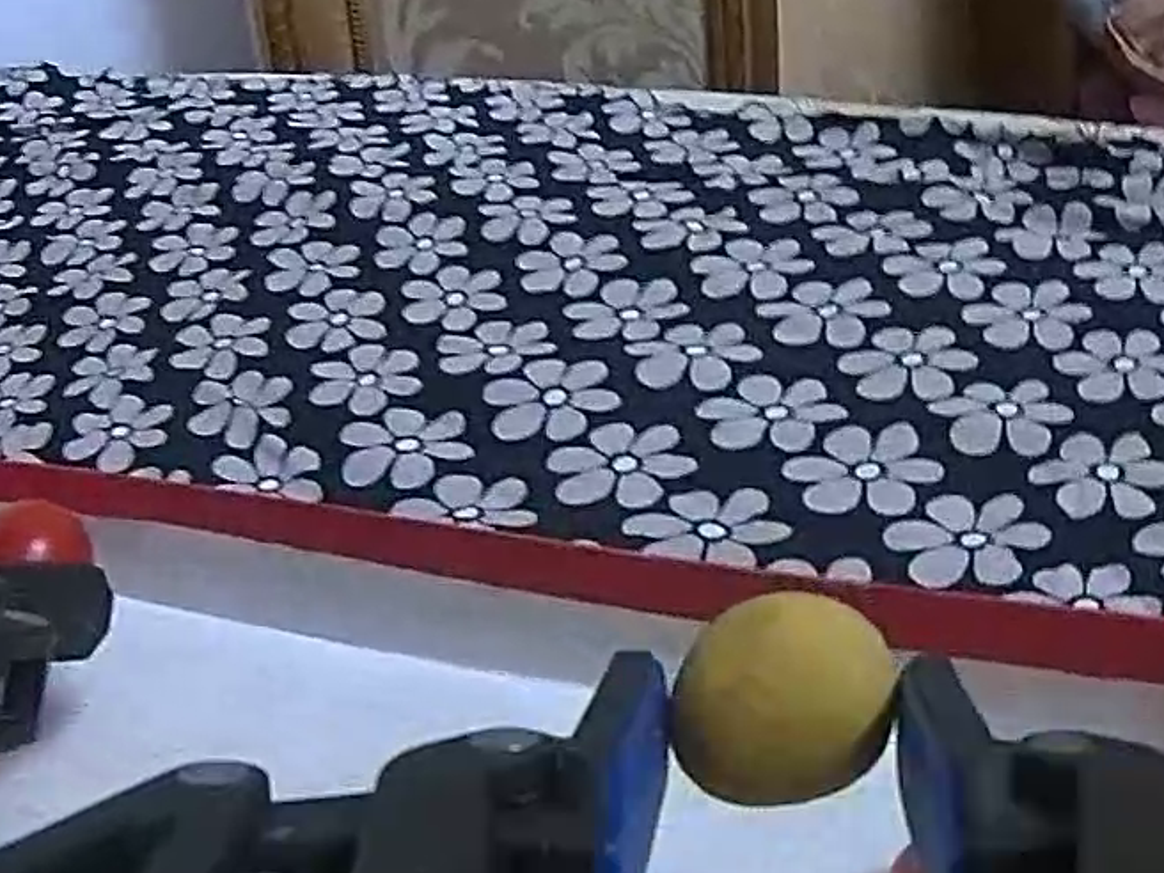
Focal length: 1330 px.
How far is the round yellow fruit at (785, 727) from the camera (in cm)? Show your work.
True size ≈ 2.3 cm
Endpoints: (785, 591), (785, 802)
Size in the image = 802 − 591 = 211 px
Distance from the camera = focal length × true size / size in the image = 1330 × 2.3 / 211 = 14.5 cm
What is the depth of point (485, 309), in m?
0.43
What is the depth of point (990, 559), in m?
0.31
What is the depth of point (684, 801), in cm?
24.1
